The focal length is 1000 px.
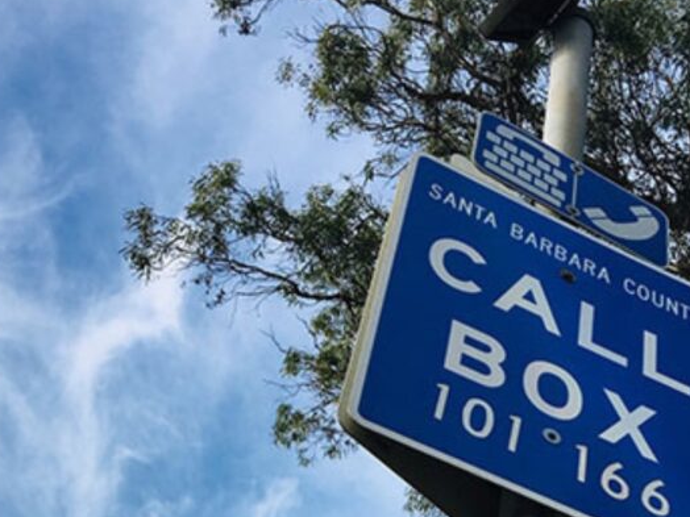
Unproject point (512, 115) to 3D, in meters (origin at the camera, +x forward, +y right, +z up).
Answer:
(7.57, 1.26, 1.08)

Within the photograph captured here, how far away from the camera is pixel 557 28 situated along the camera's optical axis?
259 cm

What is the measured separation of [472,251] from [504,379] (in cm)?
28

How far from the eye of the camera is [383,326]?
164 cm

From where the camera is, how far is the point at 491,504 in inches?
64.2

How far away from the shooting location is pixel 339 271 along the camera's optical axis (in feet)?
25.4

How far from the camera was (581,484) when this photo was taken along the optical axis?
1.58m

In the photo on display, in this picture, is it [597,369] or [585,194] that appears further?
[585,194]

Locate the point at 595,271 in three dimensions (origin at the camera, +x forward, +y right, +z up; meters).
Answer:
(1.97, 0.49, -0.03)

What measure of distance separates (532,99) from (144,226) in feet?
10.8

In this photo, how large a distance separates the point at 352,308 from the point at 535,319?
20.3 feet

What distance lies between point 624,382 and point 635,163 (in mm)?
5652

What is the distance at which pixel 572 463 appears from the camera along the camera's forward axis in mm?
1598

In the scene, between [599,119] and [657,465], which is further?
[599,119]

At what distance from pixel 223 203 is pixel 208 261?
502 mm

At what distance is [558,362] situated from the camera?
5.71 ft

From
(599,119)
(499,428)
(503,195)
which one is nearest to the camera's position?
(499,428)

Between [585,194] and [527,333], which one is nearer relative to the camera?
[527,333]

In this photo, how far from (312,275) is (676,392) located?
6164 mm

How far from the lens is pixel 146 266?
812cm

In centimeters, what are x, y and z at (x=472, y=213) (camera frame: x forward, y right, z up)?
(191, 24, 9)

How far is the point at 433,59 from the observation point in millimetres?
7921

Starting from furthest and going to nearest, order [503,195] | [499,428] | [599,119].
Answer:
[599,119], [503,195], [499,428]
